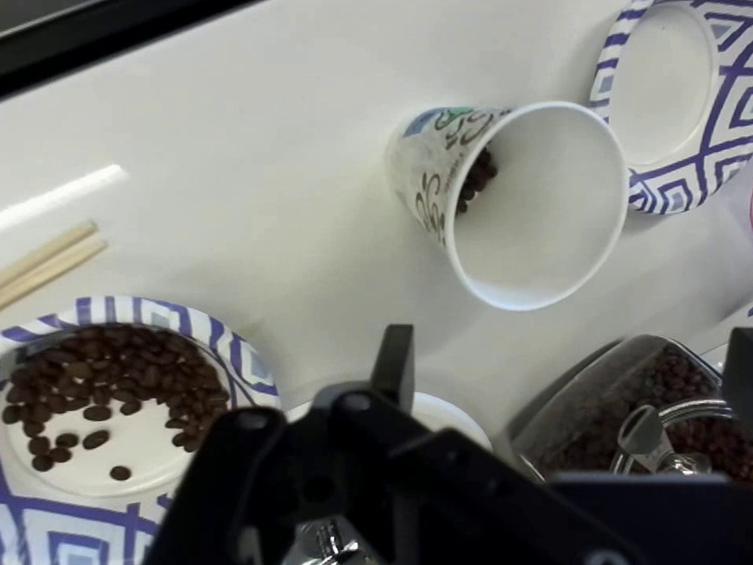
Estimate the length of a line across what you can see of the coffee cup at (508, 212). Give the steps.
Physical size ≈ 8.6 cm
Endpoints: (503, 109), (514, 311)
Size in the image = √((514 - 503)² + (311 - 109)²) = 202 px
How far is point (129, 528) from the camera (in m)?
0.302
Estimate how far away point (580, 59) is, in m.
0.348
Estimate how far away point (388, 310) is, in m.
0.356
